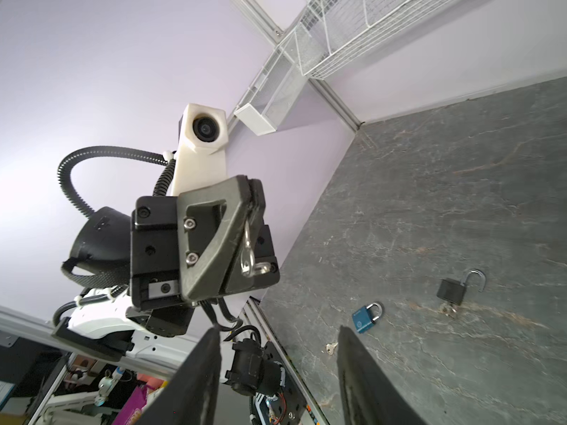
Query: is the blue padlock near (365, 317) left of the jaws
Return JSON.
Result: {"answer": false}
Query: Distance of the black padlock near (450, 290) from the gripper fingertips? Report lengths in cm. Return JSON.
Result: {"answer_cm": 40.3}
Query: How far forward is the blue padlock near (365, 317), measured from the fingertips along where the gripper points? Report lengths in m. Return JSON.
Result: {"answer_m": 0.258}
